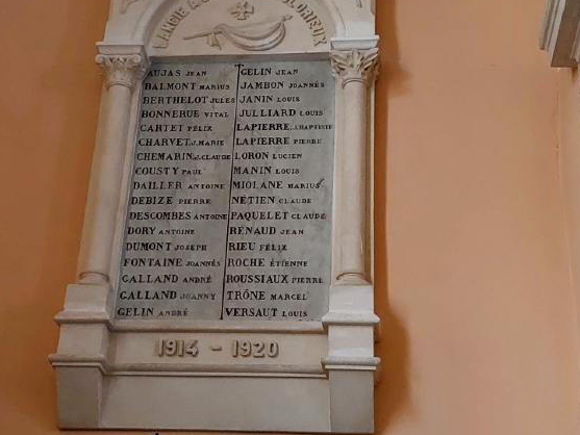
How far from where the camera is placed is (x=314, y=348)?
3.25 meters

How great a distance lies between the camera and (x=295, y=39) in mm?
3852

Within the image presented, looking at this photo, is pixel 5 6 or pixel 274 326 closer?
pixel 274 326

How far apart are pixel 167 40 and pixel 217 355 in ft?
4.23

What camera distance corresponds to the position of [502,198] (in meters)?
3.59

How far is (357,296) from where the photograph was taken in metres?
3.27

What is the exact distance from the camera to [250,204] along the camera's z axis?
3536mm

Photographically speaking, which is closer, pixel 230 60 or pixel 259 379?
pixel 259 379

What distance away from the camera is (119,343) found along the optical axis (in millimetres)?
3301

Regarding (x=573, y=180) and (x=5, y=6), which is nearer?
(x=573, y=180)

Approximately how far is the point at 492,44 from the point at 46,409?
2052 millimetres

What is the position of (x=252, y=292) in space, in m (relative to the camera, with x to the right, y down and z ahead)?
(-0.12, 0.24, 3.37)

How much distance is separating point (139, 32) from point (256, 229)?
0.92 metres

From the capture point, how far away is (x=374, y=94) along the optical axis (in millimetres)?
3796

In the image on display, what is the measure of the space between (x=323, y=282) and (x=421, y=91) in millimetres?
872

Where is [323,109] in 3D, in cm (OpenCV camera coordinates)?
(12, -38, 372)

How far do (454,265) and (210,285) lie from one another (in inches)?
31.5

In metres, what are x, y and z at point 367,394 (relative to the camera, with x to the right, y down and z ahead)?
(0.23, 0.53, 3.16)

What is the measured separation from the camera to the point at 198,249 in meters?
3.45

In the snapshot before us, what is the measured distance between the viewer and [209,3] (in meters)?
3.97

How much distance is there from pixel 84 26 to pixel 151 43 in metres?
0.35
